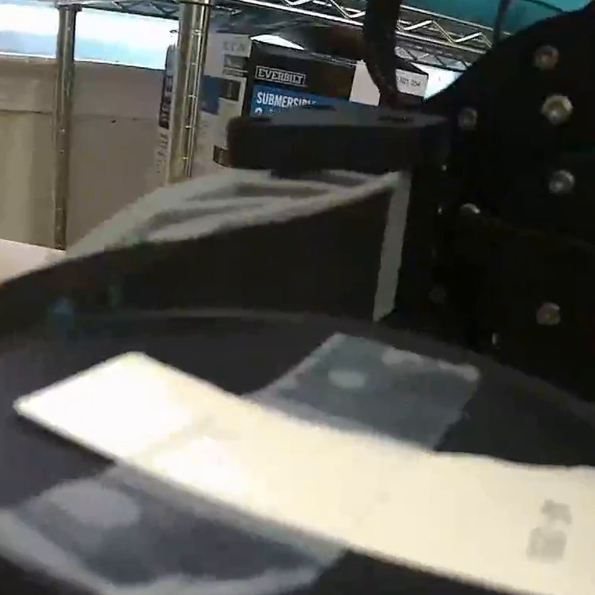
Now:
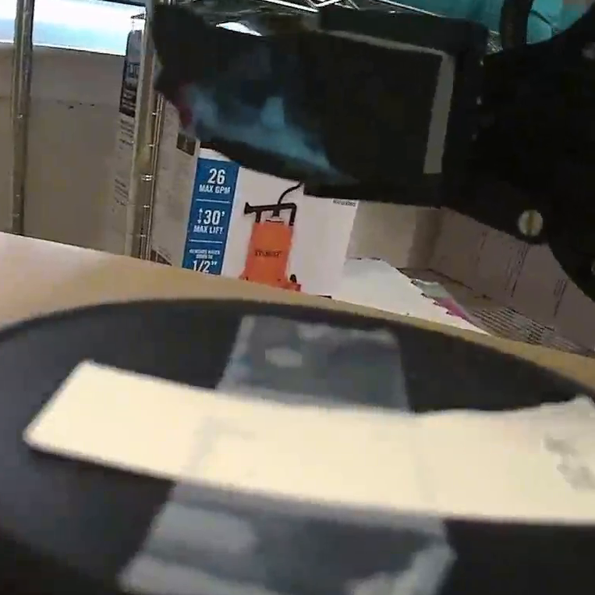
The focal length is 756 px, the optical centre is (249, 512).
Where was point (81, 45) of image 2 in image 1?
[123, 60]
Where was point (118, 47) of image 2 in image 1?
[157, 61]
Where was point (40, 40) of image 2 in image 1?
[82, 55]
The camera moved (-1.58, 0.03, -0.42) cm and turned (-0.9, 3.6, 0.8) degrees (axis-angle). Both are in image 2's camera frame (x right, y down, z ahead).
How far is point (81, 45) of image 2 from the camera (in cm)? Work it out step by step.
Match in image 1: (123, 60)
Lens distortion: too large to triangulate
Estimated depth: about 99.5 cm
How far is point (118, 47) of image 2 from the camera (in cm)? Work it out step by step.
Match in image 1: (157, 61)
Lens distortion: too large to triangulate
Estimated depth: about 102.7 cm
